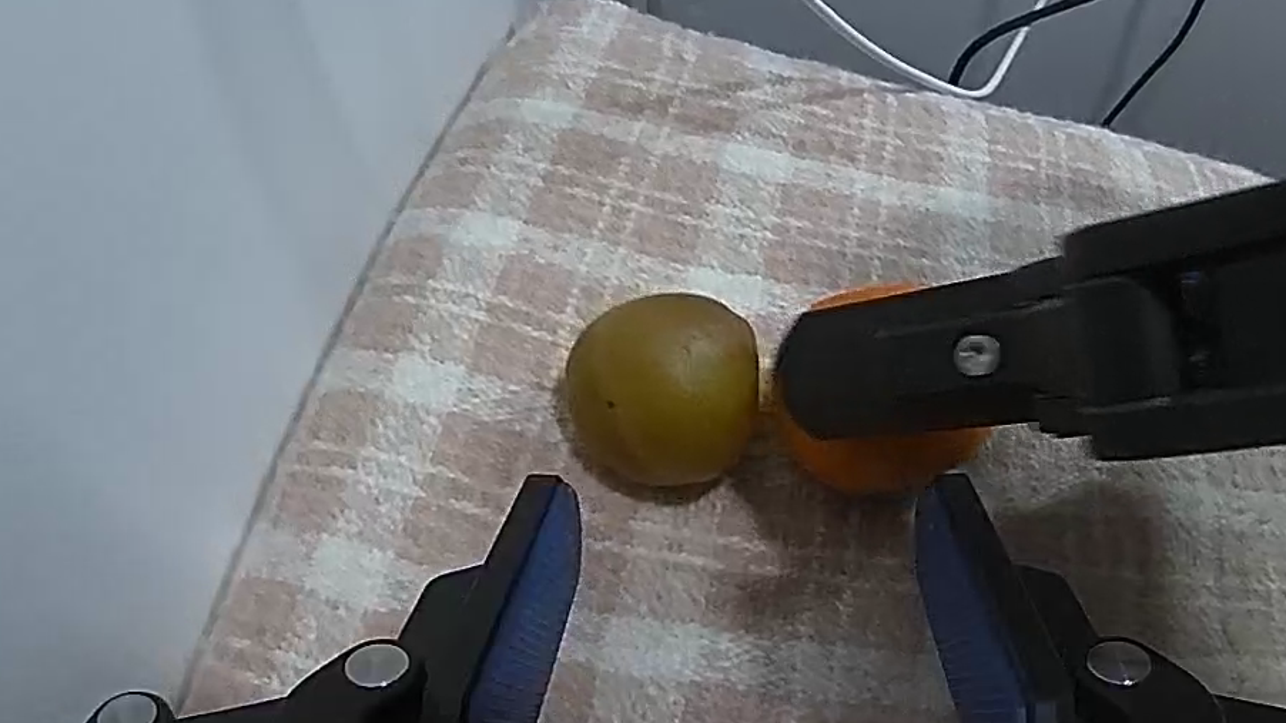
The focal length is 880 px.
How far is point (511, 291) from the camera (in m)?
0.17
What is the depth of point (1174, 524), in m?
0.15
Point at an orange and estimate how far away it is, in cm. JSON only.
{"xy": [856, 465], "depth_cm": 13.2}
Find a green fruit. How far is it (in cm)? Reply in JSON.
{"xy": [659, 381], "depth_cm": 13.2}
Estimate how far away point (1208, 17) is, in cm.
35.4
